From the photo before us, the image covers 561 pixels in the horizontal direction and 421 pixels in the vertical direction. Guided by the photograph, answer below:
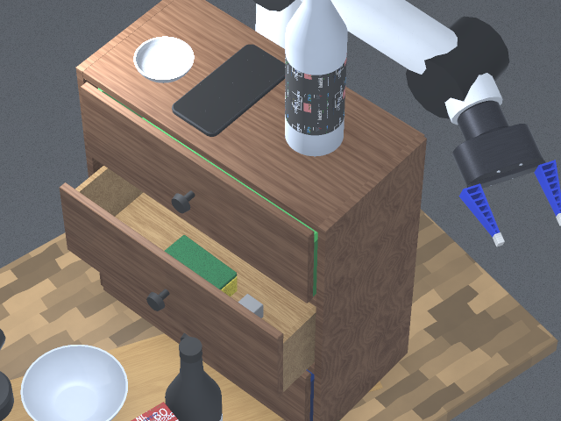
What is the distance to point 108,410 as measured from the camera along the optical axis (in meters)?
2.77

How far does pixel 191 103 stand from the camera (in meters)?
2.51

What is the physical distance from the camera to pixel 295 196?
2422mm

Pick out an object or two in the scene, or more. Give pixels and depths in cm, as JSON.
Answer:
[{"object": "phone", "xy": [230, 90], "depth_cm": 252.8}]

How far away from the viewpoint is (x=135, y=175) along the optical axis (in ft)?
8.57

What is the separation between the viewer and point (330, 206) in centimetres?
241.2

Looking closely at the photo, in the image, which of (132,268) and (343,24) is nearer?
(343,24)

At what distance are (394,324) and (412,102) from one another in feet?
4.37

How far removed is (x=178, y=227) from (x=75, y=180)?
1.13 meters

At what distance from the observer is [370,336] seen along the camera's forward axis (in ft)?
8.84

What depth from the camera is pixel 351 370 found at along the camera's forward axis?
270.4 centimetres

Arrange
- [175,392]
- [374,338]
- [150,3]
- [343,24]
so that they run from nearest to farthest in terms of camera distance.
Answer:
[343,24], [175,392], [374,338], [150,3]

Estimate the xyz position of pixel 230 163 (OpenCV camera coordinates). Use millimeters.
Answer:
(-64, -60, 2457)

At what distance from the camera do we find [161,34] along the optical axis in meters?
2.61

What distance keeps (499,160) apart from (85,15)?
5.777ft

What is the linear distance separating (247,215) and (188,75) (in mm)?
220

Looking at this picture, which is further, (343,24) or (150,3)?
(150,3)

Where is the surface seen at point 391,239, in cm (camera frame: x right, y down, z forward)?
(14.8, 3.8, 256.8)
